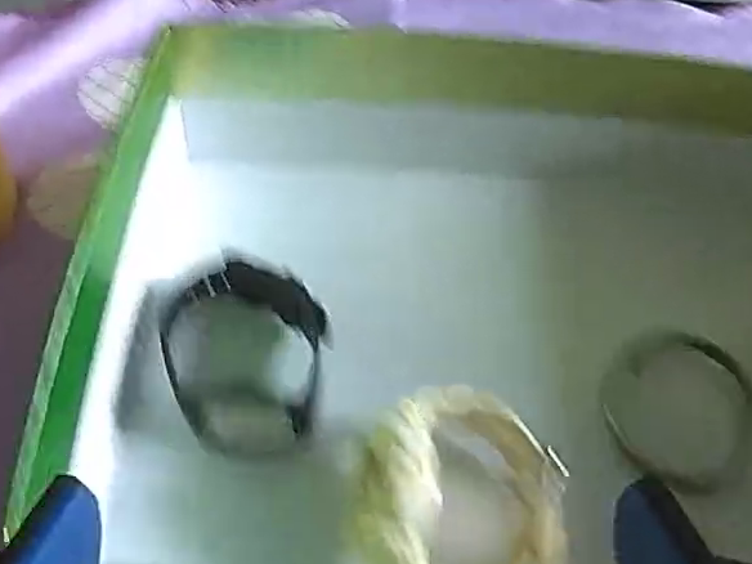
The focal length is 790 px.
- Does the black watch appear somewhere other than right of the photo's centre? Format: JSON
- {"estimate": "yes"}
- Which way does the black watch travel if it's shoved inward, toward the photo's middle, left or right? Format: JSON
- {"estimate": "right"}
